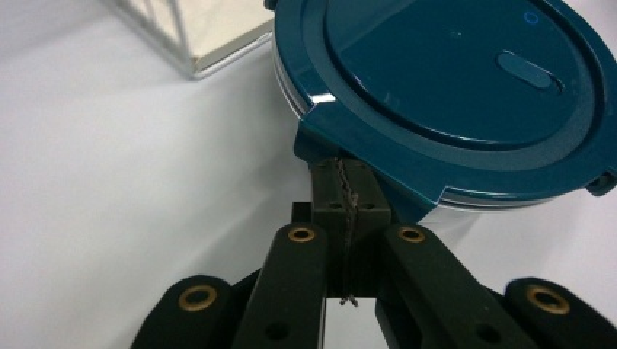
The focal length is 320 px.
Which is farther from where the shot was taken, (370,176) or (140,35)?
(140,35)

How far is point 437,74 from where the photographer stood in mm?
105

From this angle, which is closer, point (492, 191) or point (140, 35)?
point (492, 191)

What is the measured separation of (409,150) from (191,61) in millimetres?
145

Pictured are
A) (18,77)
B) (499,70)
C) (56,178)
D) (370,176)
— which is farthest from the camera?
(18,77)

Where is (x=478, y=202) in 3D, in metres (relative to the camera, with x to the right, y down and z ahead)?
(0.049, 0.008, 0.091)

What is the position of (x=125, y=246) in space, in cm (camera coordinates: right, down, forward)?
(-8.3, 3.3, 14.3)

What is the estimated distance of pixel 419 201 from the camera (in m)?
0.09

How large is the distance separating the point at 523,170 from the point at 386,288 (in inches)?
2.21

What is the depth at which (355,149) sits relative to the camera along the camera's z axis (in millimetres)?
92

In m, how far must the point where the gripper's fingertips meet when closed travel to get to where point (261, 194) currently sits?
0.06

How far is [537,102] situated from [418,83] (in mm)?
42

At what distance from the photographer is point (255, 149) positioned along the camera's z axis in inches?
6.88

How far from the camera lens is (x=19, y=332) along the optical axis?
0.405 feet

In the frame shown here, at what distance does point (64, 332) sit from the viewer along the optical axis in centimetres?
12.5

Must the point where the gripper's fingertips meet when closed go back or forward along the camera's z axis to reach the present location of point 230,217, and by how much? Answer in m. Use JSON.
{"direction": "forward", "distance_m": 0.041}

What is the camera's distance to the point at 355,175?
8.7cm

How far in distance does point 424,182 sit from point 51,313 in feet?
0.50

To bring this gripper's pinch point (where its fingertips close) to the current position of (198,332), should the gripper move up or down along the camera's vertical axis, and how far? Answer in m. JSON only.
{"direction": "down", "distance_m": 0.018}

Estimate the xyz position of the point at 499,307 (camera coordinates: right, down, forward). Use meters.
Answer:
(0.031, 0.022, 0.051)

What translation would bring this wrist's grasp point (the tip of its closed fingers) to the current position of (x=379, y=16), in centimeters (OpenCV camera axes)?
(1.7, -6.8, 0.7)

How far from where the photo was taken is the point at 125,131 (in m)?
0.17

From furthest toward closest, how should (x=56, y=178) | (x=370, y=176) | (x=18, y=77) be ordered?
(x=18, y=77)
(x=56, y=178)
(x=370, y=176)

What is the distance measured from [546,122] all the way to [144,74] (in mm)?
201

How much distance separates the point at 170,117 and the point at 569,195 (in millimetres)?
236

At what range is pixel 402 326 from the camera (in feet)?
0.22
